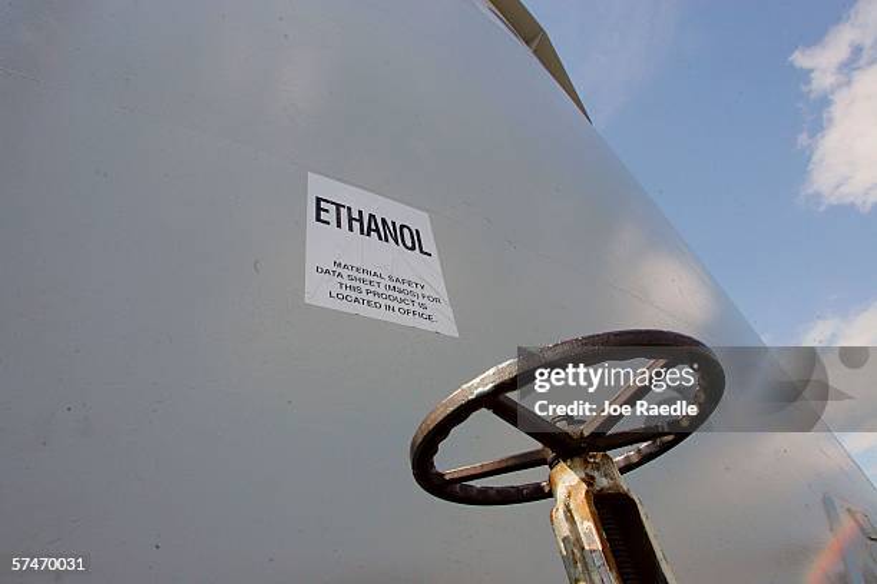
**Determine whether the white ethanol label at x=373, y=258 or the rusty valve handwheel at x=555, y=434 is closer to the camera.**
the rusty valve handwheel

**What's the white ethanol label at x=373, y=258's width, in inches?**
about 9 in

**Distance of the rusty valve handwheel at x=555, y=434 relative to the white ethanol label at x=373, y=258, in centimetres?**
about 55 cm

